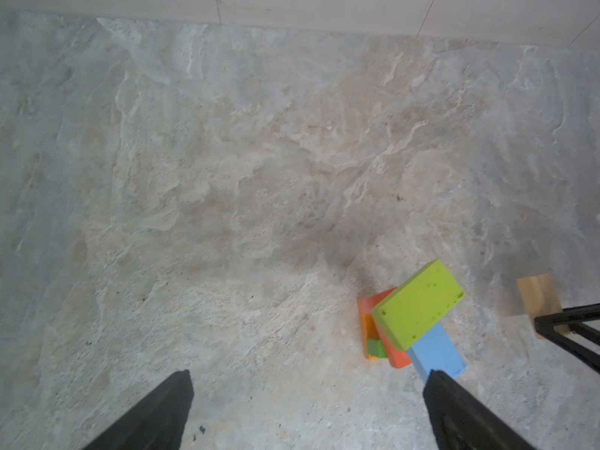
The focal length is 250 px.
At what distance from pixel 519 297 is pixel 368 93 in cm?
32.8

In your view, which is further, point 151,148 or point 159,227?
point 151,148

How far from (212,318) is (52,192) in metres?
0.23

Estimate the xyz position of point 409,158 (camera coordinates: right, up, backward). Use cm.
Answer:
(15.3, 8.6, -35.2)

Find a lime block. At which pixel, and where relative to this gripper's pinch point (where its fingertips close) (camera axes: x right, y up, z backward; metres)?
(418, 306), offset (0.078, 0.004, -0.074)

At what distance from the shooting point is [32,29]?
1.200 feet

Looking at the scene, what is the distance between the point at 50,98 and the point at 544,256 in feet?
2.16

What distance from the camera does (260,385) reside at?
24.7cm

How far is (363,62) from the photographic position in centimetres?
40.2

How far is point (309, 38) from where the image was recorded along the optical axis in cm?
40.7

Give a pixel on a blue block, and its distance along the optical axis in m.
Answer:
(438, 352), 0.171 m

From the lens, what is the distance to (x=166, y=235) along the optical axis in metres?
0.29

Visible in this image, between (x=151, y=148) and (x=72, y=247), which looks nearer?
(x=72, y=247)

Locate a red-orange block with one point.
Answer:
(395, 352)

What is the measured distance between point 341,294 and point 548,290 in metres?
0.22

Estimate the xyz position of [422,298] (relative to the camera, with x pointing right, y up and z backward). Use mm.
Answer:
(84, -48, -167)

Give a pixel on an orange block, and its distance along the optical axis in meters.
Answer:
(365, 324), 0.260 meters

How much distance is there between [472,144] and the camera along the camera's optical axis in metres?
0.37

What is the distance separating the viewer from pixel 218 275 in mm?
279

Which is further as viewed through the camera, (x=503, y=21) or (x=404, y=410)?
(x=503, y=21)

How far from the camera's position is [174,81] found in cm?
35.8
